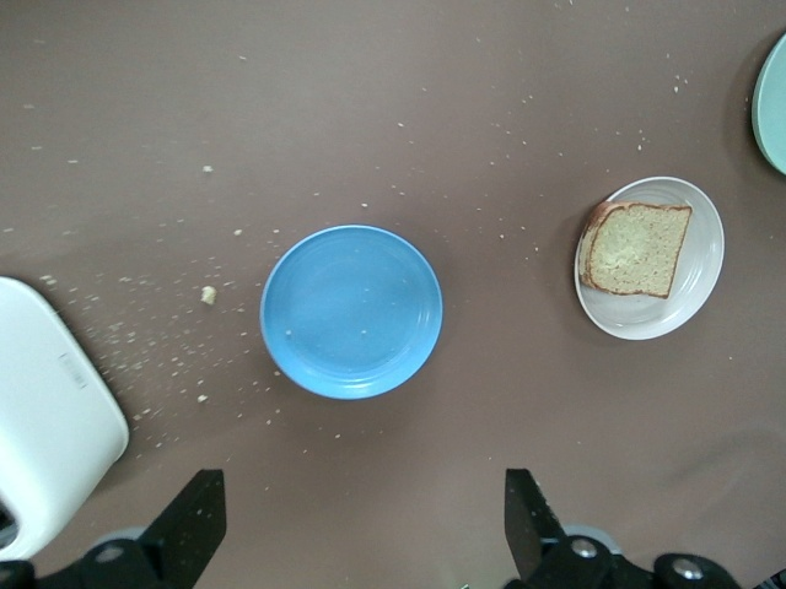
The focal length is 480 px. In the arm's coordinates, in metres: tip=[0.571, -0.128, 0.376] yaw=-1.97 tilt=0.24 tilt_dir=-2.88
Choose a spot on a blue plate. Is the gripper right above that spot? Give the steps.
Blue plate: at (350, 315)
Spot straight below the gripper: (334, 264)
Offset right in the image ≈ 0.014 m
Offset up in the image ≈ -0.060 m
Image right, in the arm's axes = (cos(yaw), sin(yaw)) = (cos(-1.97), sin(-1.97)) = (-0.389, -0.921)
Image up, in the arm's axes = (-sin(yaw), cos(yaw)) = (0.921, -0.389)
Move = offset right × image right + offset up × image up = 0.014 × (-0.389, -0.921) + (-0.060) × (0.921, -0.389) = (-0.061, 0.010) m
Goal = tip + move = (0.571, -0.128) + (-0.061, 0.010) = (0.510, -0.118) m
Length of the move = √((-0.061)² + 0.010²) = 0.062 m
Lined up (within 0.02 m)? 0.062 ≥ 0.02, so no
